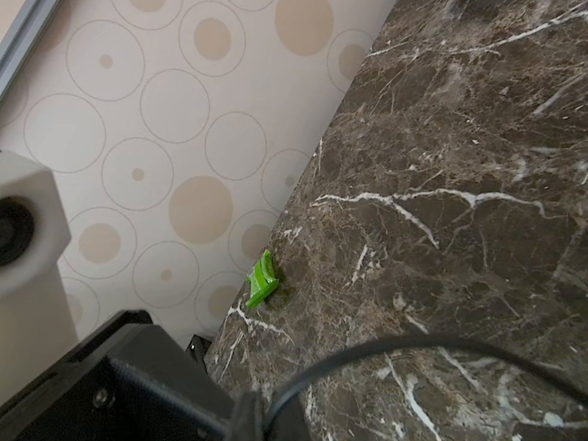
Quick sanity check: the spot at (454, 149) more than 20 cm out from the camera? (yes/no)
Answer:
yes
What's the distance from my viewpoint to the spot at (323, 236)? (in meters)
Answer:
I'd estimate 0.510 m.
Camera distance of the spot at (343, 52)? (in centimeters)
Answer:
68.6 cm from the camera.
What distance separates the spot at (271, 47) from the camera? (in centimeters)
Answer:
Estimated at 63.3 cm.
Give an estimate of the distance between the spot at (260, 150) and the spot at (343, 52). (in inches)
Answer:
The distance is about 8.5 in.
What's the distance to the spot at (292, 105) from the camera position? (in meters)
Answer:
It's about 0.669 m away.
